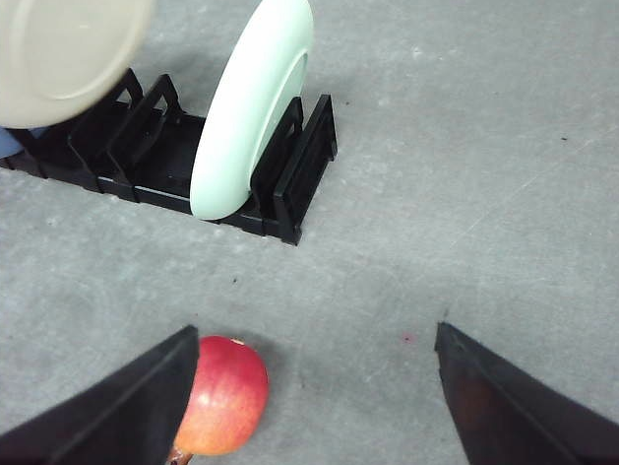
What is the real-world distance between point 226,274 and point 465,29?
0.423 metres

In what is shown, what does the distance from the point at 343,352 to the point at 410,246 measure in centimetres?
11.5

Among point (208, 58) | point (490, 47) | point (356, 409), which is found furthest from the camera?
point (208, 58)

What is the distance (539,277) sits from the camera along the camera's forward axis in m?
0.374

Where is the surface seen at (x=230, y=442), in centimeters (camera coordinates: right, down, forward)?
(-5.0, 13.5, 28.8)

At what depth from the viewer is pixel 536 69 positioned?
50.2 centimetres

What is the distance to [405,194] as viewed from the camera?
43.5cm

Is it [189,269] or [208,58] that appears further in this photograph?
[208,58]

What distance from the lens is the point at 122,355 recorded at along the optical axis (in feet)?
1.256

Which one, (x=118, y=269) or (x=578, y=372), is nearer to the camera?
(x=578, y=372)

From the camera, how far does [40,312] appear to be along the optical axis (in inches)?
16.32

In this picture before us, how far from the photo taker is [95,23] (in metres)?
0.332

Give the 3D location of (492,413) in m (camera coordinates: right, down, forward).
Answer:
(0.038, 0.037, 0.092)

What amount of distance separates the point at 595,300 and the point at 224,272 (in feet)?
1.036

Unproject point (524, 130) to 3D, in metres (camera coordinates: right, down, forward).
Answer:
(0.221, -0.105, 0.458)

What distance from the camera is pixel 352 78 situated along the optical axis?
53.3 centimetres

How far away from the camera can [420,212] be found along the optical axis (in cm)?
42.3

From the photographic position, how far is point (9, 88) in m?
0.301

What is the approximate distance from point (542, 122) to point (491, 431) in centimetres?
44.8

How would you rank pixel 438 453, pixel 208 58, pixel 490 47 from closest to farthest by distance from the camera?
pixel 438 453, pixel 490 47, pixel 208 58

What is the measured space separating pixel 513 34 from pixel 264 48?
391mm

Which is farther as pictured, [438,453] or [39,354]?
[39,354]

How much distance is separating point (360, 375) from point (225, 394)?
0.373ft
